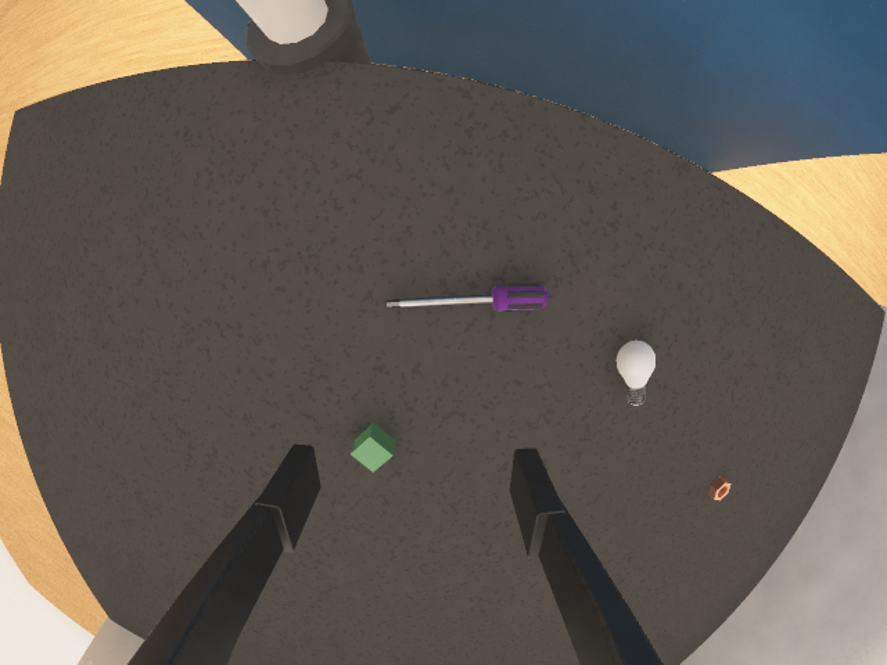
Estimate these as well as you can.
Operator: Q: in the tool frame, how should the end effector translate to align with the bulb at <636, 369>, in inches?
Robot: The offset is 6.6 inches to the right and 0.3 inches up.
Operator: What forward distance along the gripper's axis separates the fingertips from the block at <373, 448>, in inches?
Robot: Looks like 4.3 inches.
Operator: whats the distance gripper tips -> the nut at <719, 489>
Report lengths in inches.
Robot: I'd put it at 16.2 inches.
